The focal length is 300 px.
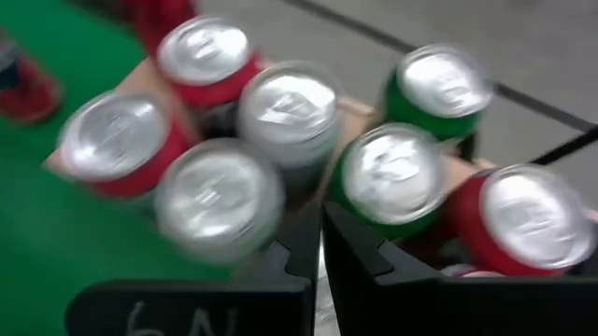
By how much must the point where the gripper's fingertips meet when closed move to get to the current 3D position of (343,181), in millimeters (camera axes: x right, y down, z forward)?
(13, -10, 50)

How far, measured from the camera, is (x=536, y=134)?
1347 millimetres

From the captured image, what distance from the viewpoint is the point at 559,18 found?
1656mm

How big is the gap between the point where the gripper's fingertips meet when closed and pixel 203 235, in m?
0.067

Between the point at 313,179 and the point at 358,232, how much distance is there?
134 mm

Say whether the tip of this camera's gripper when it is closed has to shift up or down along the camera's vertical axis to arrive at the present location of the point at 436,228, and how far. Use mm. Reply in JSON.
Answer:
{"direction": "down", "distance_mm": 21}

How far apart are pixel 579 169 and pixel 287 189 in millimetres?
1609

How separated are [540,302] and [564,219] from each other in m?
0.162

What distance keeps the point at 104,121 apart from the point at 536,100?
1791 mm

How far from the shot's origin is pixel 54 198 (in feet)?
1.039

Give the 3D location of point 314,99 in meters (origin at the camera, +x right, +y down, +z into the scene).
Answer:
(0.010, -0.039, 0.179)

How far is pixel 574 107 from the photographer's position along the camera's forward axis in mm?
1415

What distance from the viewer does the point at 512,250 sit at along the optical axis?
0.477 ft

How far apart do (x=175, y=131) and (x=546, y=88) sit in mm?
1844

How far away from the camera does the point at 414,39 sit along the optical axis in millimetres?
1559

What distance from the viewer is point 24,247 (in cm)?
29.6

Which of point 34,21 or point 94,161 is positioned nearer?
point 94,161

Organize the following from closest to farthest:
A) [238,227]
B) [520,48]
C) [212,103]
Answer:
[238,227], [212,103], [520,48]

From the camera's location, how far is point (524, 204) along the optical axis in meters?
0.156

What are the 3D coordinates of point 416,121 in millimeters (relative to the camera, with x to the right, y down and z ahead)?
(72, -27, 184)

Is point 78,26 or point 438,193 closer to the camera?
point 438,193

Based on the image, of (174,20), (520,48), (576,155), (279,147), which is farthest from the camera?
(520,48)

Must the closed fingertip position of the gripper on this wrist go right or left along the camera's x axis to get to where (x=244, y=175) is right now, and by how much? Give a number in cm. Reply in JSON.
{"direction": "left", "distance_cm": 3.8}

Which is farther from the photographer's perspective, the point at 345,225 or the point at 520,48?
the point at 520,48

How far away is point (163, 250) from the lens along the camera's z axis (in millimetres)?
301

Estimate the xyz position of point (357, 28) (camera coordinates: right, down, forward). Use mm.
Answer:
(312, -715, 1575)

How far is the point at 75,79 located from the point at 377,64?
1344mm
